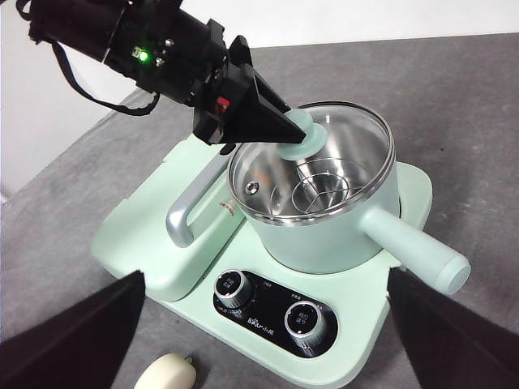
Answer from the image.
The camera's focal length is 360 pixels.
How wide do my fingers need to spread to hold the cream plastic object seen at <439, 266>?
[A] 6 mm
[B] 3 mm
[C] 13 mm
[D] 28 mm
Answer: [D] 28 mm
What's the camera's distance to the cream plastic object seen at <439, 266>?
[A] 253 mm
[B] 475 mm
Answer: [A] 253 mm
